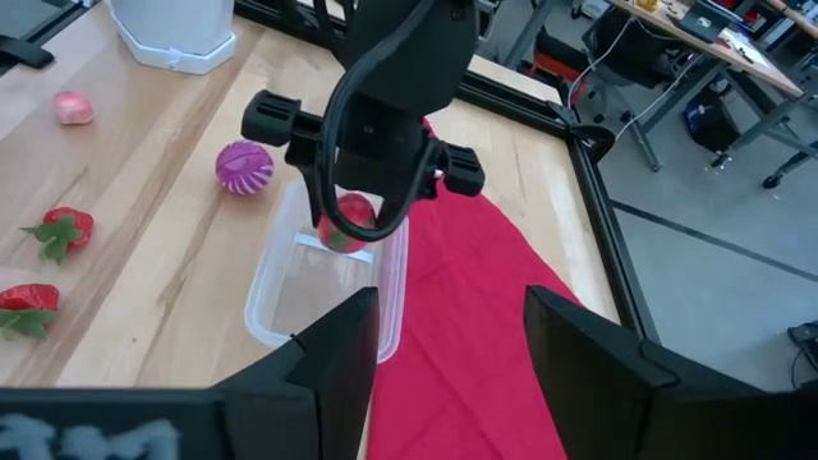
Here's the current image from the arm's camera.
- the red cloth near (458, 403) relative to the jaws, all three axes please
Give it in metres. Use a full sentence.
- In gripper coordinates, the offset from the fingertips to the red cloth is 0.032 meters to the right, 0.218 meters down and 0.197 meters forward.
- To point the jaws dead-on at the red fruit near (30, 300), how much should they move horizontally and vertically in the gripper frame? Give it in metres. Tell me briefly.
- Move 0.267 meters to the left and 0.083 meters down.
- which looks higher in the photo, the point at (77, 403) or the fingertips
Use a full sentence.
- The fingertips are higher in the photo.
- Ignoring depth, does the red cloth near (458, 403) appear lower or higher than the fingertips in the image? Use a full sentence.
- The red cloth near (458, 403) is lower in the image.
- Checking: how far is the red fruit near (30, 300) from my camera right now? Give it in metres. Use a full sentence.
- The camera is separated from the red fruit near (30, 300) by 0.274 meters.
